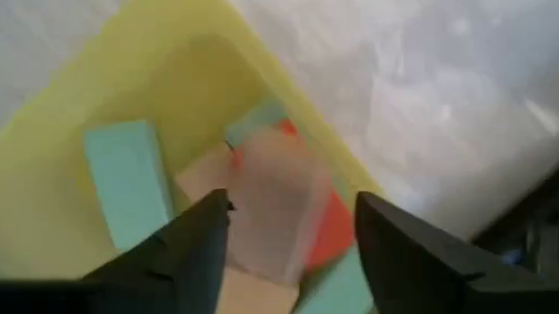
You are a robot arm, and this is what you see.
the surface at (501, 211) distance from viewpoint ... 20cm.
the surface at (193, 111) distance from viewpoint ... 18cm.
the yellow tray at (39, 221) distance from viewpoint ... 19cm.
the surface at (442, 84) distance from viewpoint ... 18cm.
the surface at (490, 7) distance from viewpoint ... 17cm.
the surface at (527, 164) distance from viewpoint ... 19cm.
